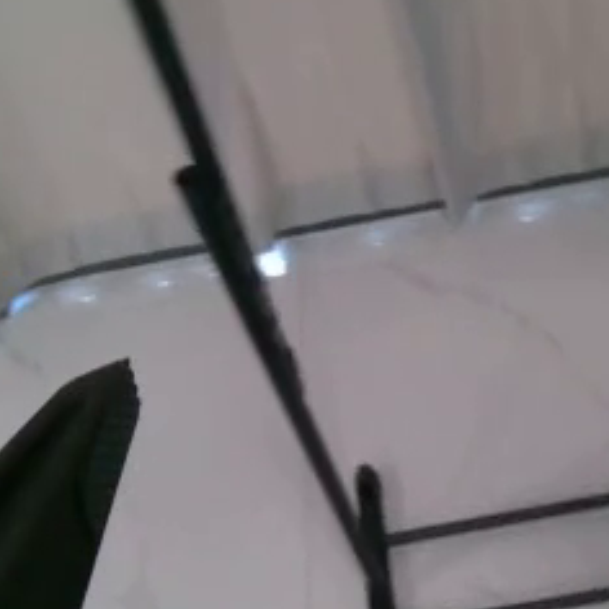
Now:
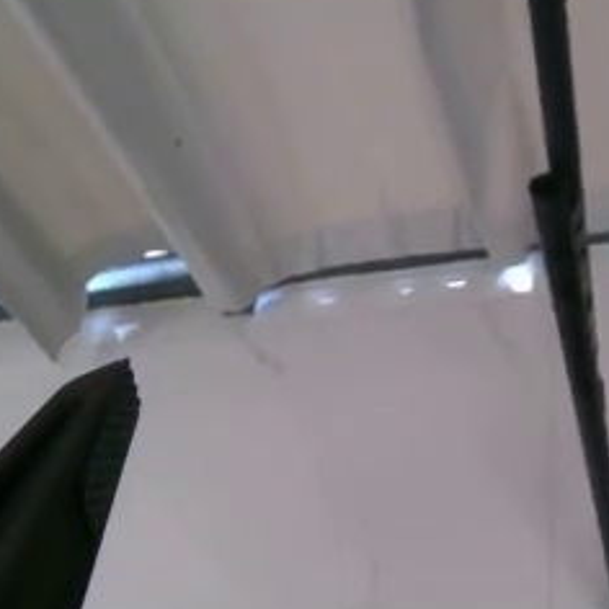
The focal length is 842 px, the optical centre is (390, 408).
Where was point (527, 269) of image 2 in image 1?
[278, 255]
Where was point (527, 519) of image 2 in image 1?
[285, 489]
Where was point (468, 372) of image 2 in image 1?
[225, 357]
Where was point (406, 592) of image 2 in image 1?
[174, 571]
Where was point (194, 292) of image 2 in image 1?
out of view
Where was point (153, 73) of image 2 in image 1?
out of view
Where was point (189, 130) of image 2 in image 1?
out of view
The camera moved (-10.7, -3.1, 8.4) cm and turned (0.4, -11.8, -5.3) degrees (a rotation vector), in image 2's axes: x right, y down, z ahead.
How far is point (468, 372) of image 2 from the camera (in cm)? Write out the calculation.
In image 1: (225, 357)
Lens distortion: small
Corrected for the turn = (225, 357) rotated by (-0.4, 11.8, 5.3) degrees = (405, 357)
Parallax in x = 405 - 468 = -63 px
Pixels from centre = 405 - 390 = 15 px
Depth = (focal length * move right - pixels from centre * move ahead) / parallax = (842 * (-10.7) - 15 * 8.4) / (-63) = (-9009.4 - 126) / (-63) = -9135.4 / (-63) = 145.0 cm
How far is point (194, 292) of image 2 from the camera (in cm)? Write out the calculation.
In image 1: out of view, so can't triangulate
Estimated depth: about 171.5 cm
